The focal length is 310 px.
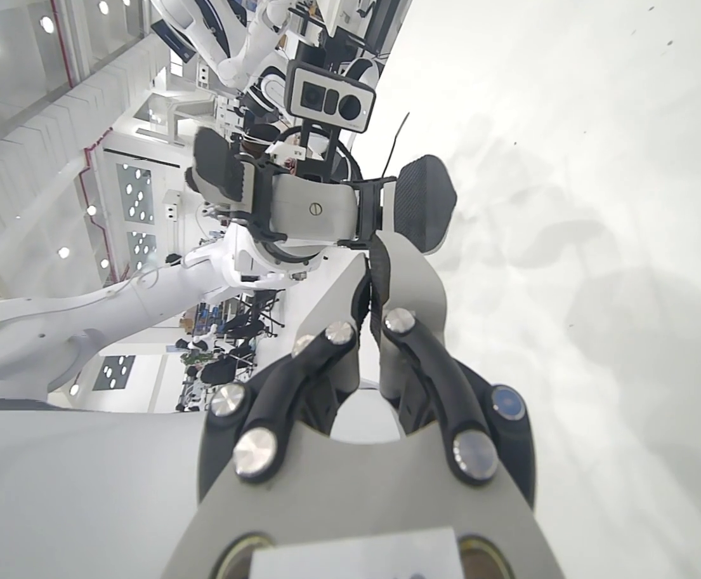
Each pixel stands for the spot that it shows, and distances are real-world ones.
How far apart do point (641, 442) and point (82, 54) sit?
6.58 m

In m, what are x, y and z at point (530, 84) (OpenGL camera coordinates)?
(0.142, 0.160, -0.193)

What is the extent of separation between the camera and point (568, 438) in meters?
0.17

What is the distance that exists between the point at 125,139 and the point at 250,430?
6.63m

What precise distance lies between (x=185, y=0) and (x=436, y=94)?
1.42m

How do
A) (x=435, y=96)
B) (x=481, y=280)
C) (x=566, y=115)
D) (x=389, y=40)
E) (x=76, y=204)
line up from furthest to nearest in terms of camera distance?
(x=76, y=204), (x=389, y=40), (x=435, y=96), (x=481, y=280), (x=566, y=115)

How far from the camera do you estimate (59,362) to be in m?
0.46

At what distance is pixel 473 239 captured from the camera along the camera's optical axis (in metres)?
0.24

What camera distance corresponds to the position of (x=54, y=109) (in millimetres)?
3693

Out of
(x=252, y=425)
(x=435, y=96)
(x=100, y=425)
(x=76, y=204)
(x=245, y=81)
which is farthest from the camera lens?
(x=76, y=204)

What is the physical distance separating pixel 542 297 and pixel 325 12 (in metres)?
1.67

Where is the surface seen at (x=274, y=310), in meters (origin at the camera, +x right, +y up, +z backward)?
(-1.237, -0.306, -5.119)

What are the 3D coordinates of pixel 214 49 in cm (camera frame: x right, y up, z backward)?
(-57.0, 102.7, -115.2)

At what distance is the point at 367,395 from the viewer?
1.617 ft

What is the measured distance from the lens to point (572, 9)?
0.541ft

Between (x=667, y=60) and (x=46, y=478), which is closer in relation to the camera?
(x=667, y=60)

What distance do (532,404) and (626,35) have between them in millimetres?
235

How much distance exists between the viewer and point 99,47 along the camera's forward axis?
4330 mm

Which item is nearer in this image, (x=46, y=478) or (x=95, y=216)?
(x=46, y=478)

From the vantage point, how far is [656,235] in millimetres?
131

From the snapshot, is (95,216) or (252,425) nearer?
(252,425)

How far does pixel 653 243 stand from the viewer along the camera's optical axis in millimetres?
132

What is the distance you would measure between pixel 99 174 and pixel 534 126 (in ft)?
21.61
